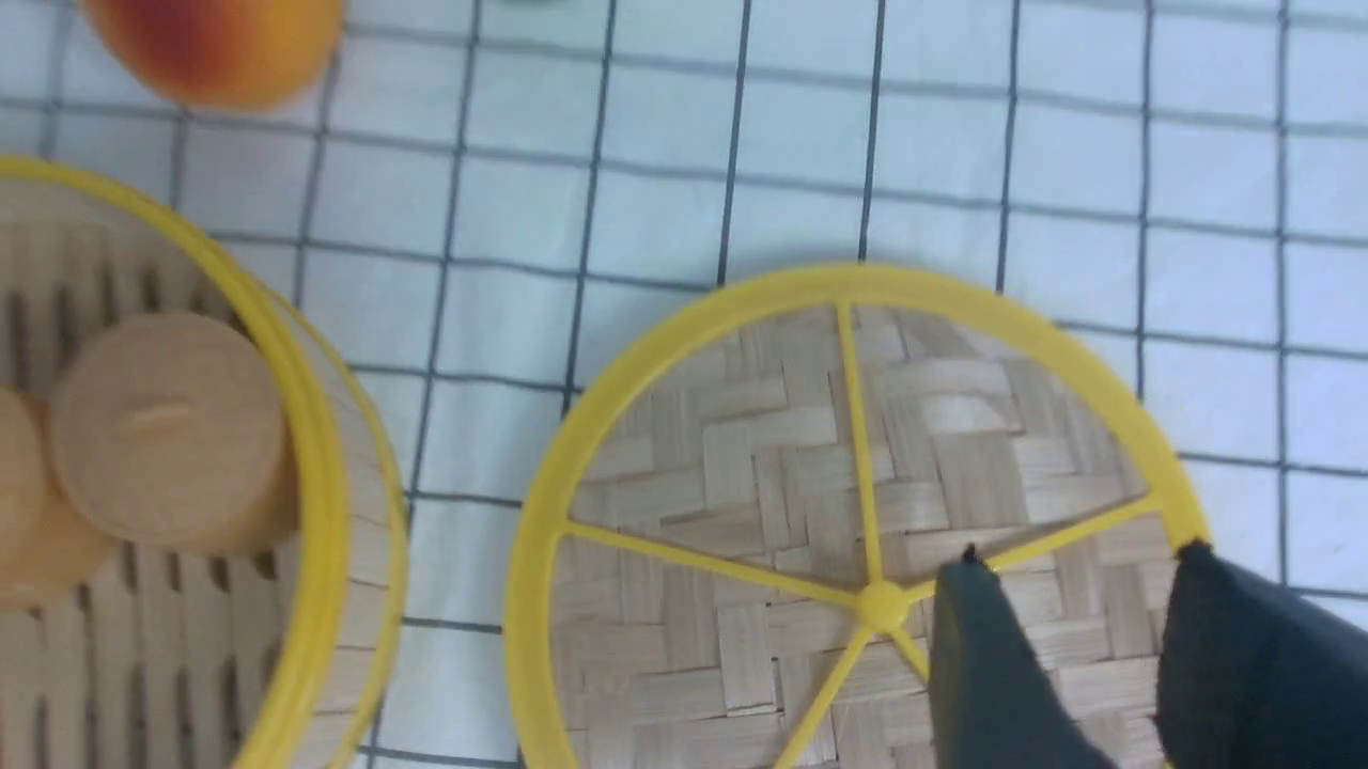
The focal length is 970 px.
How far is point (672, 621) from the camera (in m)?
0.30
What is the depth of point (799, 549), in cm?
29.6
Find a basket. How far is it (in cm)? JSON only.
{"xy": [310, 450], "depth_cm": 27.1}
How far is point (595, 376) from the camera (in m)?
0.34
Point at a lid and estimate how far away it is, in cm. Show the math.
Pixel: (748, 450)
Endpoints: (519, 515), (1202, 515)
Apparent size = 1202 - 519 = 683 px
Physical size ~ 22.0 cm
Depth = focal length * physical size / apparent size = 970 * 22.0 / 683 = 31.2 cm
